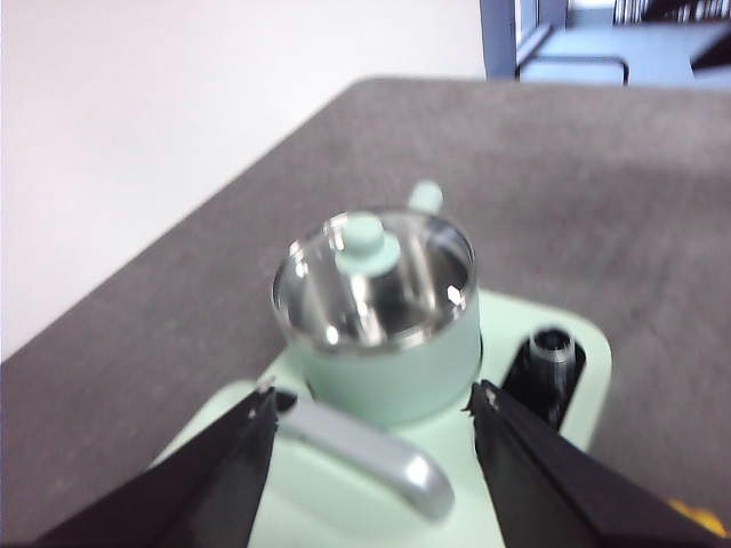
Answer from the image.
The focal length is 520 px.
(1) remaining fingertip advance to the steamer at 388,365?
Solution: 0.197 m
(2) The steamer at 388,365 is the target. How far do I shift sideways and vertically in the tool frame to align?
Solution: right: 0.009 m, then down: 0.107 m
